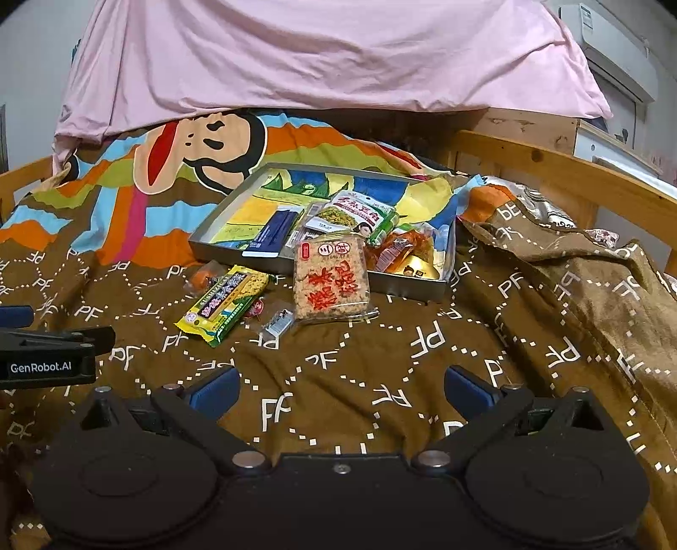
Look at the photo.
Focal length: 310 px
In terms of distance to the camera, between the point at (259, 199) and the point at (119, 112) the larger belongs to the point at (119, 112).
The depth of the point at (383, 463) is 2.2 in.
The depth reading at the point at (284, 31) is 22.2 in.
